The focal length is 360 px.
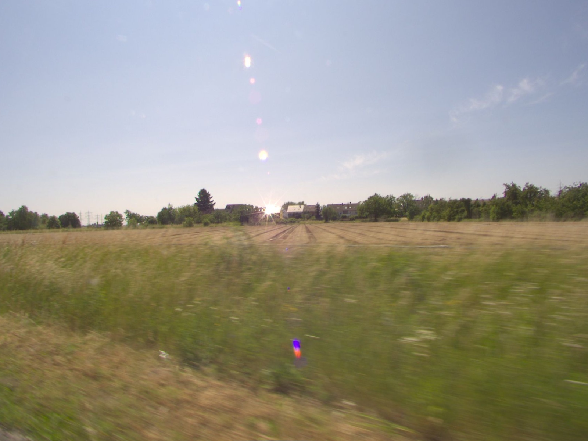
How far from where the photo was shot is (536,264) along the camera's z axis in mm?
5270

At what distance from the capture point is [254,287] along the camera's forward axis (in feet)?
19.9

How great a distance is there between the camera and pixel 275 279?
241 inches

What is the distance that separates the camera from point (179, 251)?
8472 mm

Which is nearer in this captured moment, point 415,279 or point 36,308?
point 415,279

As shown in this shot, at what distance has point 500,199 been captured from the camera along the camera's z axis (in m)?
74.9

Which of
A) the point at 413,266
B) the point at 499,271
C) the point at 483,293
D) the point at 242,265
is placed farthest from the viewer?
the point at 242,265

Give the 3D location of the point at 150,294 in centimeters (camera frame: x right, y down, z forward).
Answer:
(-248, 122, 609)

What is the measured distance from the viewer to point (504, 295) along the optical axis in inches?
190

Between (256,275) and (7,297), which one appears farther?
(7,297)

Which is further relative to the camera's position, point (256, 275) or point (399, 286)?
point (256, 275)

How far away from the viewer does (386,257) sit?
6.54 meters

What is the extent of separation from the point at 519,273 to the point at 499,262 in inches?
28.5

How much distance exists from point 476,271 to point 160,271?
5.27m

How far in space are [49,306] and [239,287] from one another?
11.4 ft

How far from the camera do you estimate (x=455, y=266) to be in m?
5.06

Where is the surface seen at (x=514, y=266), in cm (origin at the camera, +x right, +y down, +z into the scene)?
(327, 67, 555)

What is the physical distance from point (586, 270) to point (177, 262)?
6678 millimetres

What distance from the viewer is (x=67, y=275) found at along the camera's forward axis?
7.16 meters

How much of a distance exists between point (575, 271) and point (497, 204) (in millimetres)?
75106

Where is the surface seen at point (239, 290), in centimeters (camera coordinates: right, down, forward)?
(-87, 108, 571)

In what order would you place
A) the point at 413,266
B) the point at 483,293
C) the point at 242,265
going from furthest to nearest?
the point at 242,265, the point at 413,266, the point at 483,293

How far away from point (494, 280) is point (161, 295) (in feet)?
16.7
